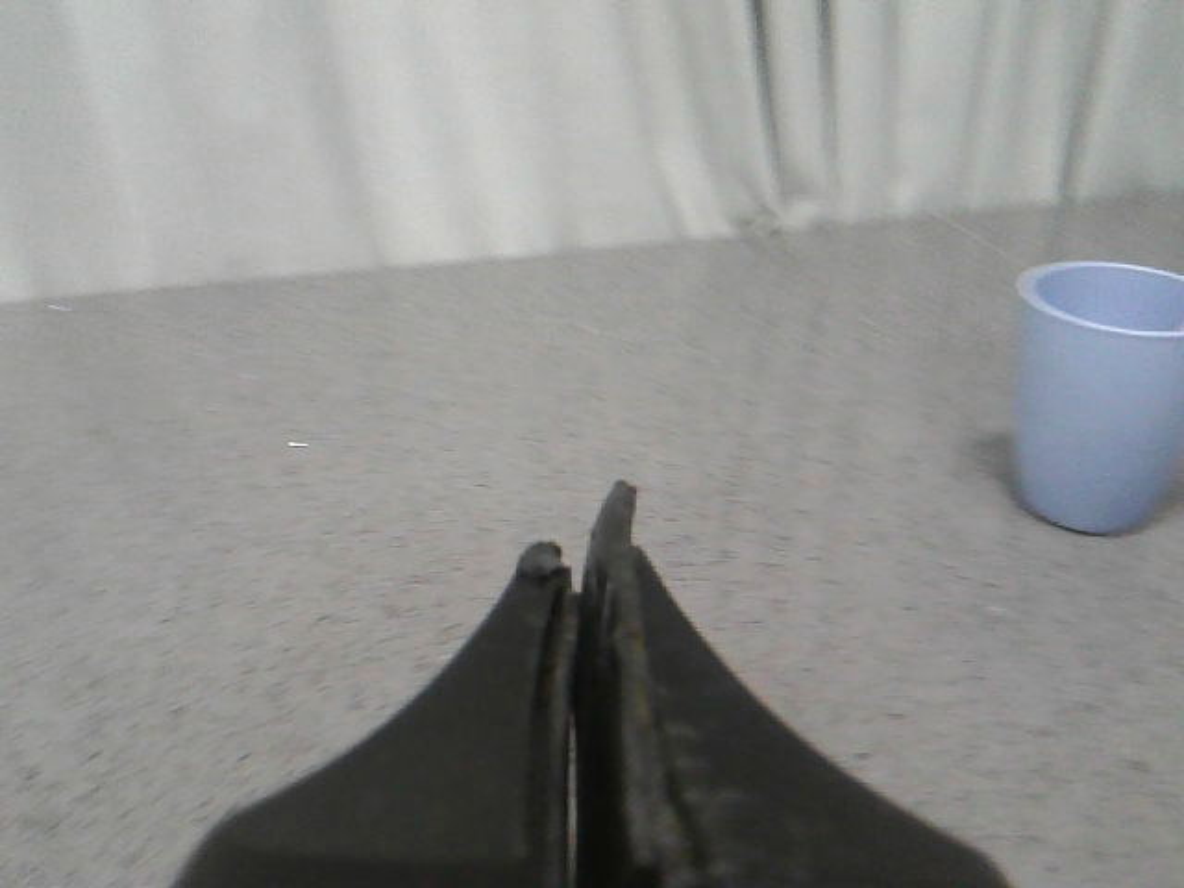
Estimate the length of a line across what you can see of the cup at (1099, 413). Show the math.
Real span ≈ 12.2 cm
Opposite edges: (1099, 261), (1099, 533)
Span in the image = 533 - 261 = 272 px
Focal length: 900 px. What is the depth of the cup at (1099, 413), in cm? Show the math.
Depth = focal length · real span / span in the image = 900 · 12.2 / 272 = 40.4 cm
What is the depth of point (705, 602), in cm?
38.1
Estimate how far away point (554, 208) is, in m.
0.76
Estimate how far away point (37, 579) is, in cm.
41.4
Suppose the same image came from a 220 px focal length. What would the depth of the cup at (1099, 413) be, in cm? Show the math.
Depth = focal length · real span / span in the image = 220 · 12.2 / 272 = 9.9 cm
